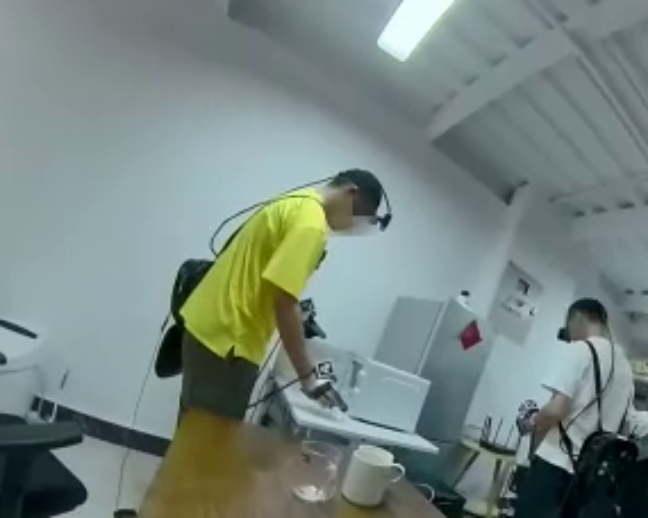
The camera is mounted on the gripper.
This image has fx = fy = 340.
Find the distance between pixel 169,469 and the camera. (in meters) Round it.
Around 0.55 m.
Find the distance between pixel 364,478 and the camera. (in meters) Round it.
Around 0.59 m.
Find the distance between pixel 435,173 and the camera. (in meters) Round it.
Around 2.60 m.
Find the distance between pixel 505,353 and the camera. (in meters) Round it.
Around 2.34 m.
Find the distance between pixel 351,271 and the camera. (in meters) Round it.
Around 2.37 m.
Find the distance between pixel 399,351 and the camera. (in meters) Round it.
Around 2.01 m.
